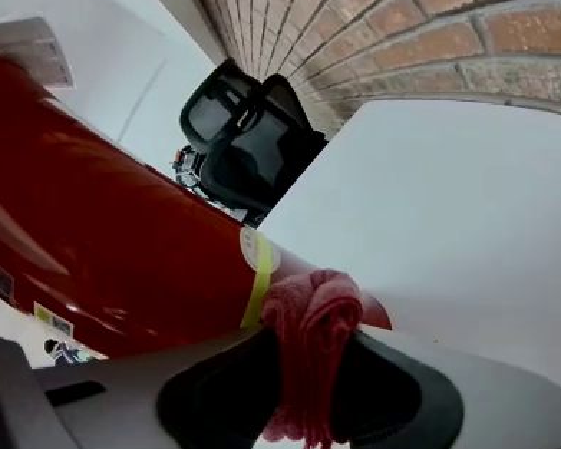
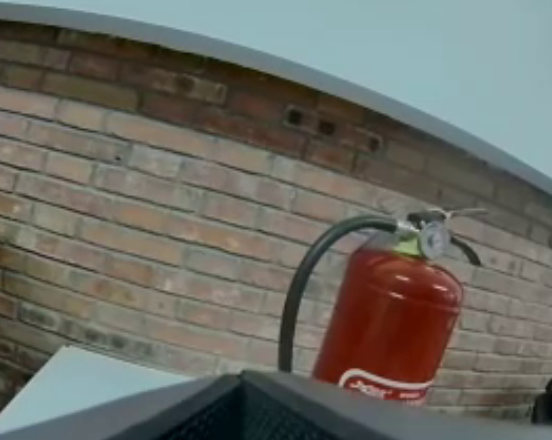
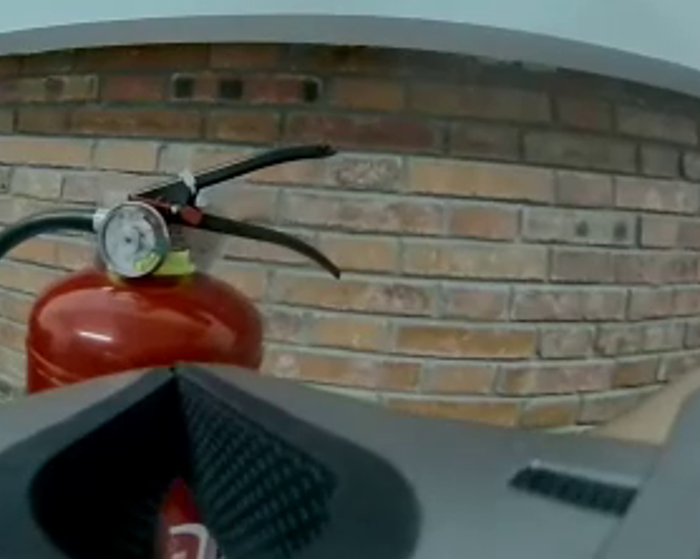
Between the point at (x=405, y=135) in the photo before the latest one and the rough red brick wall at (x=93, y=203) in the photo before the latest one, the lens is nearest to the rough red brick wall at (x=93, y=203) in the photo before the latest one.
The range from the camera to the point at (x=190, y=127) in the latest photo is 508mm.
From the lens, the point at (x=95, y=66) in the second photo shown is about 587mm away.
